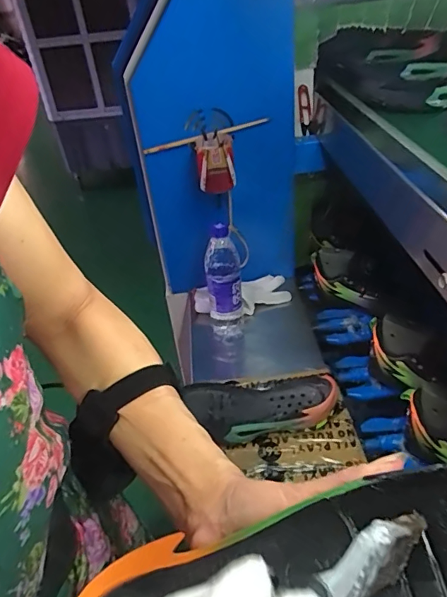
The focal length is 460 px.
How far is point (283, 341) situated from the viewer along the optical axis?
2.941 ft

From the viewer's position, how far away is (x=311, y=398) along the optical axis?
2.381 feet

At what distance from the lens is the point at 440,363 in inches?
28.00

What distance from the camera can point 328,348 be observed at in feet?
2.976

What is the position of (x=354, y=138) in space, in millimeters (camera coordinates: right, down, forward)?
(189, -230, 657)

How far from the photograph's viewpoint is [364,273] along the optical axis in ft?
2.985

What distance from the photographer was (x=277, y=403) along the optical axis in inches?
28.35

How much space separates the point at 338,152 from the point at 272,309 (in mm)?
345

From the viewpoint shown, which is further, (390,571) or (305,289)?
(305,289)

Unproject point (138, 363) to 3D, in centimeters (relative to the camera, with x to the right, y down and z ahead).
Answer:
(-6.8, 5.2, 37.1)

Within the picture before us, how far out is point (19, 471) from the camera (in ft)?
0.749

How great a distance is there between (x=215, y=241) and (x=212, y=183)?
10.5 cm

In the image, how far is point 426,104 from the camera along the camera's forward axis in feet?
2.222

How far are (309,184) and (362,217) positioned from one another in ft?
0.462

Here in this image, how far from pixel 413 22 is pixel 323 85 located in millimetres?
181

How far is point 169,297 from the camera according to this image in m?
1.039

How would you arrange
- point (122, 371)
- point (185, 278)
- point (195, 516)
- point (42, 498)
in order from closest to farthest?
point (42, 498)
point (195, 516)
point (122, 371)
point (185, 278)

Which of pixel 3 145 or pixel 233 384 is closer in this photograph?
pixel 3 145

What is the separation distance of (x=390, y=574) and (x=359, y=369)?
636 millimetres

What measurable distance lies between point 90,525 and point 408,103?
683 mm

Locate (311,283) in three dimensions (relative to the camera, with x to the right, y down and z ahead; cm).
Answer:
(20.0, -3.4, 104.1)

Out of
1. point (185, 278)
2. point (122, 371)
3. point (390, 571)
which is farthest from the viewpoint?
point (185, 278)

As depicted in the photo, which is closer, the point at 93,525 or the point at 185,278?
the point at 93,525
